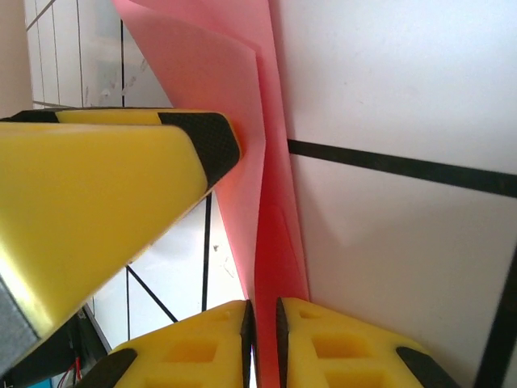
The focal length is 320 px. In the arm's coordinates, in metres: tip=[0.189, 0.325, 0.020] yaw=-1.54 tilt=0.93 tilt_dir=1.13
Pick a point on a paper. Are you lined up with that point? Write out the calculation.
Paper: at (199, 44)
Where the gripper would land if lowered vertically: (277, 310)
Gap right in the picture ≈ -0.032 m
Gap up in the picture ≈ 0.085 m
Picture right, in the arm's axes = (cos(yaw), sin(yaw)) = (cos(-1.54), sin(-1.54)) = (0.031, -1.000)
Picture up, in the arm's axes = (-sin(yaw), cos(yaw)) = (1.000, 0.031)
Move = gap right × picture right + gap up × picture up = -0.032 × (0.031, -1.000) + 0.085 × (1.000, 0.031) = (0.084, 0.035) m
Target = tip + move = (0.189, 0.325) + (0.084, 0.035) = (0.273, 0.360) m
Distance to move = √(0.084² + 0.035²) = 0.091 m
Lined up (within 0.02 m)? 0.091 ≥ 0.02, so no
